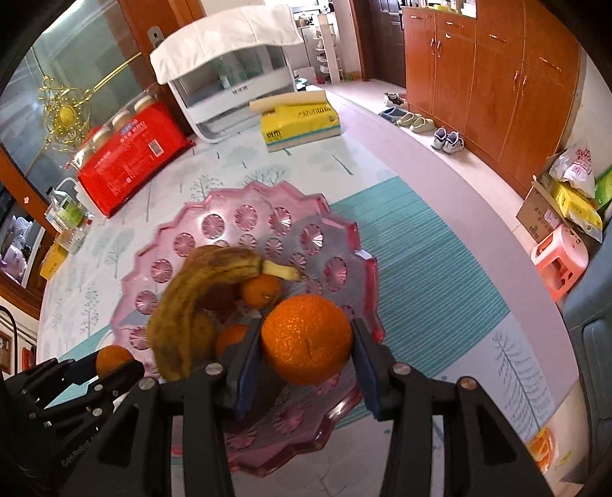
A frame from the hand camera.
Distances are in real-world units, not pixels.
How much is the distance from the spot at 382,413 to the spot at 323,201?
175 millimeters

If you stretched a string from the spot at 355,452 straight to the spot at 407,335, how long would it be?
120 millimeters

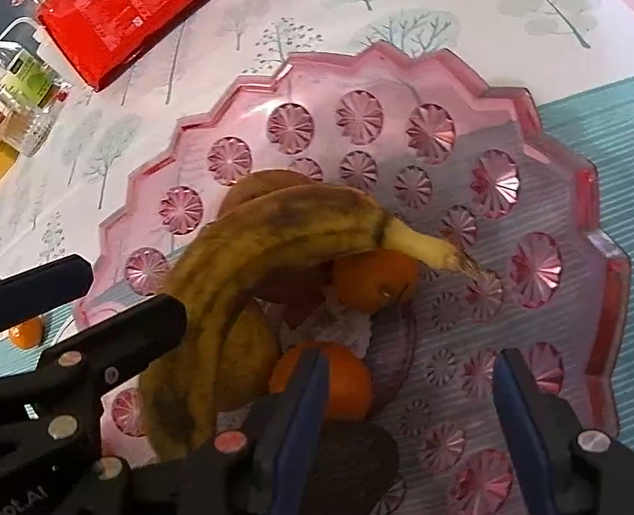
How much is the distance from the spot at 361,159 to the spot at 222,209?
78 millimeters

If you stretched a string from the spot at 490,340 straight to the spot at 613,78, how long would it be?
187 millimeters

